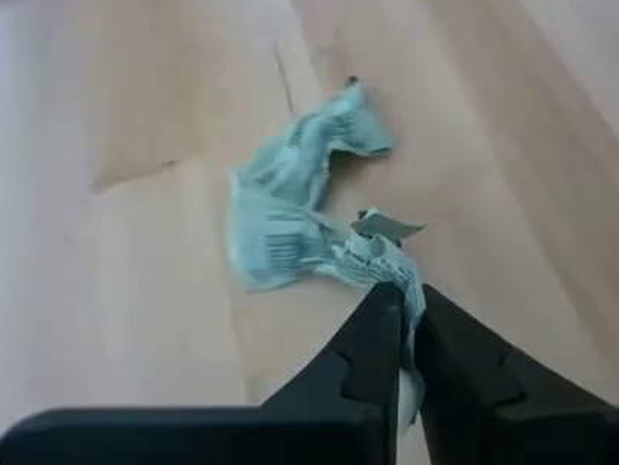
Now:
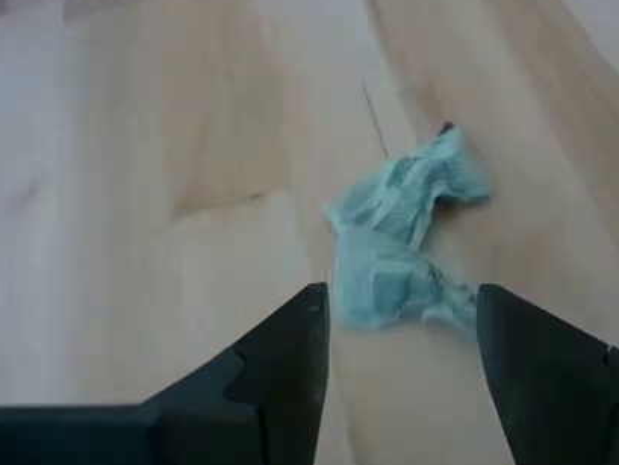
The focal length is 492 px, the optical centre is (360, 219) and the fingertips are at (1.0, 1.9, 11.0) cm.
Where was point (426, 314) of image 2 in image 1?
[319, 270]
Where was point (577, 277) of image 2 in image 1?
[473, 226]
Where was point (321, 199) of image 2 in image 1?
[230, 162]
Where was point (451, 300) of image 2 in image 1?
[335, 256]
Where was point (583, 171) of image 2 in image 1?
[487, 118]
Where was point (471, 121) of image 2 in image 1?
[379, 76]
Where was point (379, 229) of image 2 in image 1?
[280, 189]
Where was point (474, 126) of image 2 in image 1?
[382, 80]
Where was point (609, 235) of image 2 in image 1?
[507, 182]
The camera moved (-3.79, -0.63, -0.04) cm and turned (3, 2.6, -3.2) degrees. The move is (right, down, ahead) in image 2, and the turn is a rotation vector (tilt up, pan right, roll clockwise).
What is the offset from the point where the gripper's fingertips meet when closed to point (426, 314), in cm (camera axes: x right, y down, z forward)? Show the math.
In image 1: (319, 270)
Lens distortion: small
Corrected for the turn = (319, 270) rotated by (-3, -2.6, 3.2) degrees = (293, 293)
Disparity in x = 293 − 426 = -133 px
Pixels from centre = 293 − 360 = -67 px
Depth = (focal length × move right − pixels from centre × move ahead) ÷ disparity = (492 × (-3.79) − (-67) × (-0.04)) ÷ (-133) = (-1864.68 − 2.68) ÷ (-133) = -1867.36 ÷ (-133) = 14.0 cm
Right of the camera = (x − centre x) × depth ÷ focal length = (426 − 360) × 14.0 ÷ 492 = 1.9 cm
Down from the camera = (y − centre y) × depth ÷ focal length = (314 − 219) × 14.0 ÷ 492 = 2.7 cm
Offset = (right, down, depth) − fingertips = (1.9, 2.7, 14.0) − (1.0, 1.9, 11.0) = (0.9, 0.8, 3.0) cm
If I closed now, would that point be between the fingertips? no
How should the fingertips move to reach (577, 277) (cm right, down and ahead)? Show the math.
In image 1: (473, 226)
Lens distortion: small
Corrected for the turn = (473, 226) rotated by (-3, -2.6, 3.2) degrees = (449, 257)
Disparity in x = 449 − 577 = -128 px
Pixels from centre = 449 − 360 = 89 px
Depth = (focal length × move right − pixels from centre × move ahead) ÷ disparity = (492 × (-3.79) − 89 × (-0.04)) ÷ (-128) = (-1864.68 − (-3.56)) ÷ (-128) = -1861.12 ÷ (-128) = 14.5 cm
Right of the camera = (x − centre x) × depth ÷ focal length = (577 − 360) × 14.5 ÷ 492 = 6.4 cm
Down from the camera = (y − centre y) × depth ÷ focal length = (277 − 219) × 14.5 ÷ 492 = 1.7 cm
Offset = (right, down, depth) − fingertips = (6.4, 1.7, 14.5) − (1.0, 1.9, 11.0) = (5.4, -0.2, 3.5) cm
If I closed now, would that point be between the fingertips? no
